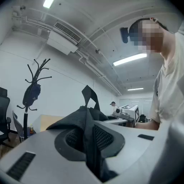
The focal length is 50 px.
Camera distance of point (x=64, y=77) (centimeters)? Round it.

169 cm

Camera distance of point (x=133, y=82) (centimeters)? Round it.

384 cm

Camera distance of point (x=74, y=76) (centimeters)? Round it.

197 cm

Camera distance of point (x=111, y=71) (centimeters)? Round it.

340 cm

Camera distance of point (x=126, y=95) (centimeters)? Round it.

490 cm

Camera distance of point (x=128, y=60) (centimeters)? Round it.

150 cm

